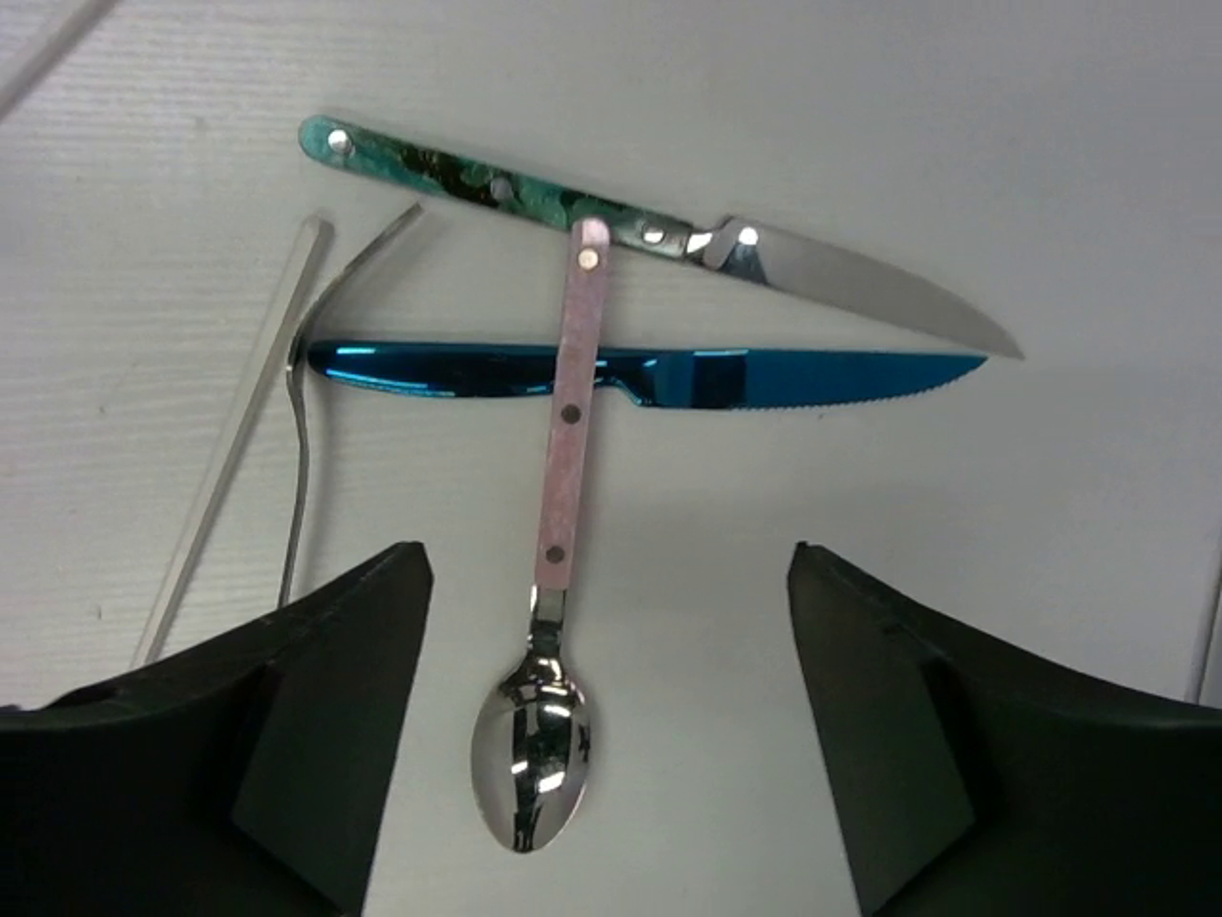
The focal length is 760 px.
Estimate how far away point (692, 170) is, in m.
0.226
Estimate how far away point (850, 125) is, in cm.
22.7
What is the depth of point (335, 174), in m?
0.217
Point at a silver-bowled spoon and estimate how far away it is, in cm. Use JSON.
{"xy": [531, 726], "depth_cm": 25.2}
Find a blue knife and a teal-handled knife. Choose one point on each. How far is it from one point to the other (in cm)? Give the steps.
Blue knife: pixel (711, 381), depth ≈ 24.1 cm
Teal-handled knife: pixel (745, 249), depth ≈ 23.2 cm
Offset in the image plane ≈ 4.1 cm
Depth offset = 24.1 − 23.2 = 0.9 cm
Total distance = √(offset in the image plane² + depth offset²) = √(4.1² + 0.9²) = 4.2 cm
